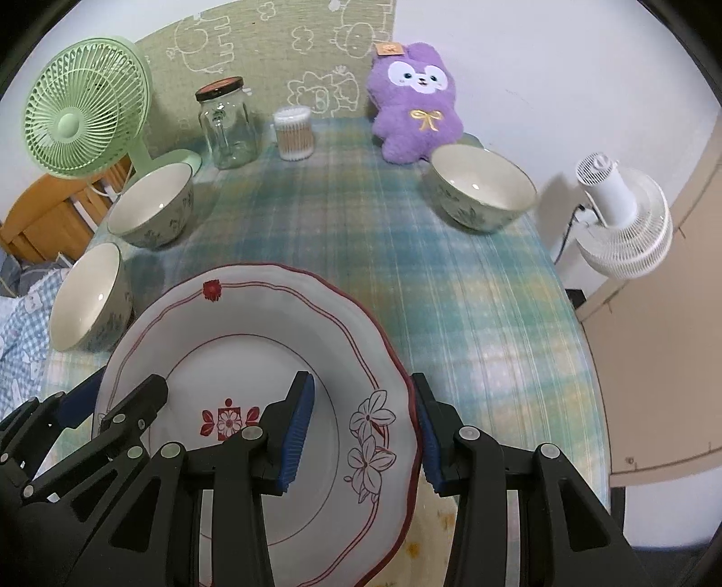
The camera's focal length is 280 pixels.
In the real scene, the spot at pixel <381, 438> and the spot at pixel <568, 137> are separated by 72 cm, point to point.
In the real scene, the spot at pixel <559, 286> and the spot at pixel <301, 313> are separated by 30 cm, point to point.
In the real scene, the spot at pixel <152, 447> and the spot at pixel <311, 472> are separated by 10 cm, point to point.
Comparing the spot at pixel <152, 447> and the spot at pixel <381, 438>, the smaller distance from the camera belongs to the spot at pixel <381, 438>.
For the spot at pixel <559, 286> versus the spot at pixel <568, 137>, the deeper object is the spot at pixel <568, 137>.
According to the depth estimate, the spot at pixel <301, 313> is 13 cm from the camera.
